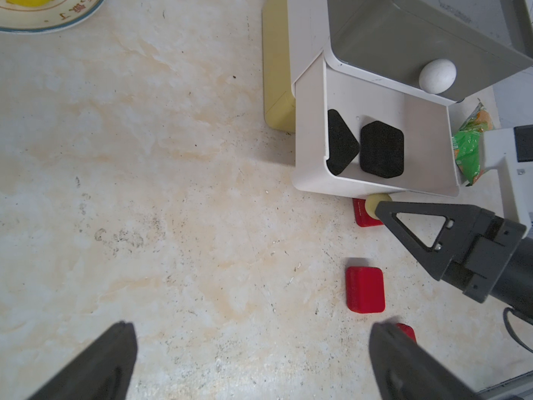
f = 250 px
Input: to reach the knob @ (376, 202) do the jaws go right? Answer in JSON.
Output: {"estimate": true}
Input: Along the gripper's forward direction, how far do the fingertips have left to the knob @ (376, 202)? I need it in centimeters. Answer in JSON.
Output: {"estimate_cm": 17.4}
